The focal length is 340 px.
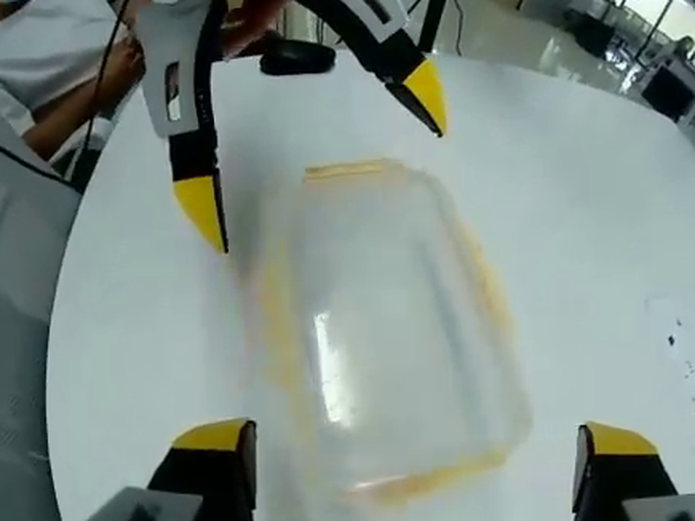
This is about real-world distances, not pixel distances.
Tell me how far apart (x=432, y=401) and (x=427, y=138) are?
0.26 meters

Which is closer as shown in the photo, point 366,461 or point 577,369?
point 366,461

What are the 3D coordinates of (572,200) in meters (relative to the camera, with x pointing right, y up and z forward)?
(0.240, 0.067, 0.301)

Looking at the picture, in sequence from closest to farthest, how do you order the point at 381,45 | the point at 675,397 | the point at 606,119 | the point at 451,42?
the point at 381,45, the point at 675,397, the point at 606,119, the point at 451,42

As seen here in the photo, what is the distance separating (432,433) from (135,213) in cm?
30.3

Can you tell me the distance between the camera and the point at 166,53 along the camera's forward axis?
4.44 inches

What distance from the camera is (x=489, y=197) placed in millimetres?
290

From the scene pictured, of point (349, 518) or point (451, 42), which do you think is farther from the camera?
point (451, 42)

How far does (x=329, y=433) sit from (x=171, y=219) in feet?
0.70

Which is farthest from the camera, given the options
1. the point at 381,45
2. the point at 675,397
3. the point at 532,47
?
the point at 532,47

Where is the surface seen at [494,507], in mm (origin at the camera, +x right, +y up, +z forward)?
(86, -162, 159)

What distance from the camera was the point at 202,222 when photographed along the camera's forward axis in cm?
16.1

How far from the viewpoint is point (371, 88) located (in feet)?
1.22

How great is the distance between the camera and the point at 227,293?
9.15 inches

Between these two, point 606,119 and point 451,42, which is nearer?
point 606,119

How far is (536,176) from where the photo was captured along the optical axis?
1.025 feet

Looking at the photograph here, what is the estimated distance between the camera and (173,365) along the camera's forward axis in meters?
0.20

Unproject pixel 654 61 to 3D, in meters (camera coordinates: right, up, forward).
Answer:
(3.753, 2.673, 2.364)

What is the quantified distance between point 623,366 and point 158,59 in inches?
14.93

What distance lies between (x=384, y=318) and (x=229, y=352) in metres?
0.11

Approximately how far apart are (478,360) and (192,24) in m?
0.26

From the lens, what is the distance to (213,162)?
14.7 centimetres

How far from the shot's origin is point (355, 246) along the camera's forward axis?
25.5cm
